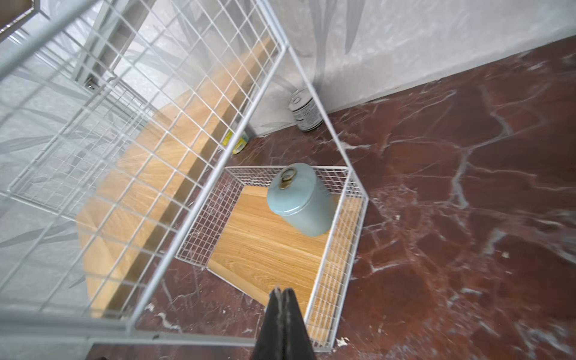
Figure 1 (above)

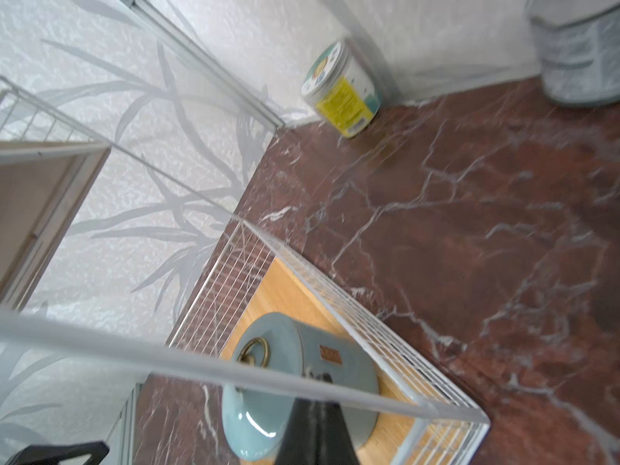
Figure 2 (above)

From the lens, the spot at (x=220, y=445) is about 0.326 metres away.
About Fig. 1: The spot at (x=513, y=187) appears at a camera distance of 0.228 metres.
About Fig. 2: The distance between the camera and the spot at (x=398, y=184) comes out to 0.283 metres.
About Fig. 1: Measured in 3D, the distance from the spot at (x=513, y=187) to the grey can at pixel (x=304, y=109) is 0.336 metres.
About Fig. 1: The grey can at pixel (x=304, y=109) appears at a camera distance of 0.439 metres.
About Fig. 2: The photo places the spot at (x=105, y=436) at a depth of 0.676 metres.
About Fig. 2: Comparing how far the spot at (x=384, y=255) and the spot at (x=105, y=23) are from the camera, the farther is the spot at (x=105, y=23).
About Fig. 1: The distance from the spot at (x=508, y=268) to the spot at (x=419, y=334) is 0.107 metres.
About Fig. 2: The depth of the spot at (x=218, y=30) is 0.478 metres.
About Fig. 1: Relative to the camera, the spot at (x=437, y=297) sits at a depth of 0.219 metres.
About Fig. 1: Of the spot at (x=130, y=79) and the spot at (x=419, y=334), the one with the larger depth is the spot at (x=130, y=79).
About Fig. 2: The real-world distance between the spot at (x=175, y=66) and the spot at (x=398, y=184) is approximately 0.565 metres.
